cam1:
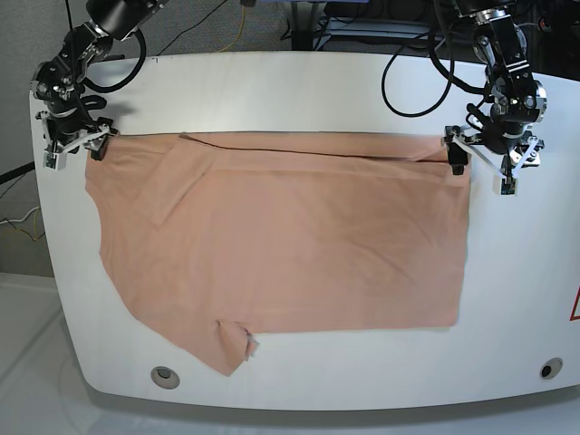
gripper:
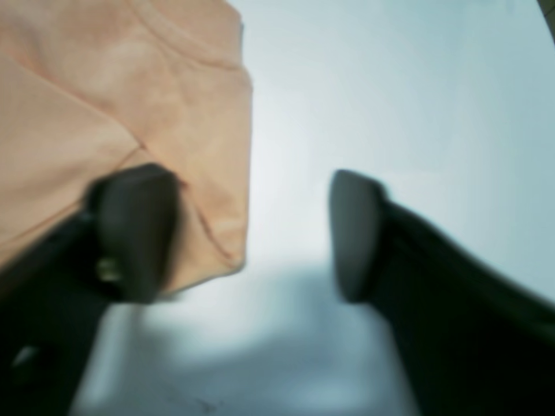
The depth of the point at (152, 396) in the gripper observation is 126 mm.
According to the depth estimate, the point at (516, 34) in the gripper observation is 162 mm from the camera.
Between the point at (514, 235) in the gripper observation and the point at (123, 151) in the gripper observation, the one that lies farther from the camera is the point at (514, 235) in the gripper observation.
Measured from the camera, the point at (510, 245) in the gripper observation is 153 mm away.
